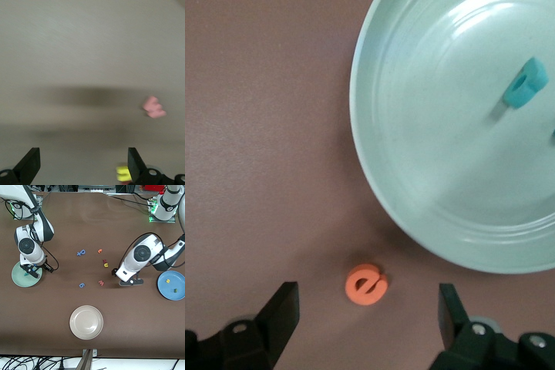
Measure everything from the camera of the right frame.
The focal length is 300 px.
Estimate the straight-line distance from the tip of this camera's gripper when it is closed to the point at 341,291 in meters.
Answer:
0.045

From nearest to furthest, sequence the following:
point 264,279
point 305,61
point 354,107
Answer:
1. point 354,107
2. point 305,61
3. point 264,279

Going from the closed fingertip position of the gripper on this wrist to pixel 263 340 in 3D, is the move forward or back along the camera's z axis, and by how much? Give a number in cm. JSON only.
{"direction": "back", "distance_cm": 4.7}

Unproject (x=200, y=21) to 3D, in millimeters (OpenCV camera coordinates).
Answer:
(-94, -91, 171)

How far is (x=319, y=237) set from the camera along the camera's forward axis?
0.195m

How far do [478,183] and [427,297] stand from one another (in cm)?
8.6

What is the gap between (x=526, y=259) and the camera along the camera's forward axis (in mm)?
179

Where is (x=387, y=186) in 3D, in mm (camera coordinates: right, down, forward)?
(10, 1, 170)

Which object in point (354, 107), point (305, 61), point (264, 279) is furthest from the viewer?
point (264, 279)

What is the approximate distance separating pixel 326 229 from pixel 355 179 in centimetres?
3.7

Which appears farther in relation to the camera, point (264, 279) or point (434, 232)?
point (264, 279)

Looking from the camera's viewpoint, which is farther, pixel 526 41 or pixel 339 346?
pixel 339 346

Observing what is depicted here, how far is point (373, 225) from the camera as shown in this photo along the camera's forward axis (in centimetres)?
19.4

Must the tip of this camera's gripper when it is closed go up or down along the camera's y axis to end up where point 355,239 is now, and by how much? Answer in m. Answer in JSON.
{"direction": "up", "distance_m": 0.025}

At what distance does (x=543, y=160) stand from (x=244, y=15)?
0.199 m

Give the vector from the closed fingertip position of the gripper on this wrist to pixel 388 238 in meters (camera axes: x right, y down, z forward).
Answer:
(0.012, -0.025, 0.032)

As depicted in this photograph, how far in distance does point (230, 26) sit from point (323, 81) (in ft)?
0.191

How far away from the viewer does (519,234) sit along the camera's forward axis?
187 millimetres

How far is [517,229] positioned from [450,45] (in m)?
0.122

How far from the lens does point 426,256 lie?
19.9cm

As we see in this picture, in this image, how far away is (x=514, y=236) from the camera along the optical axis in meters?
0.187

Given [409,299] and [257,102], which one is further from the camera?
[409,299]

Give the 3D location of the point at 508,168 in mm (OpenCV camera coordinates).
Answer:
(88, -11, 184)

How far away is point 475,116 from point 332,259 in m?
0.129

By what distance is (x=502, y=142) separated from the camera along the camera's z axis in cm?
18.1

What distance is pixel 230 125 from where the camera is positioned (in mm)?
181

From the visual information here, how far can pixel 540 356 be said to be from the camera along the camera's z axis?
0.090 m
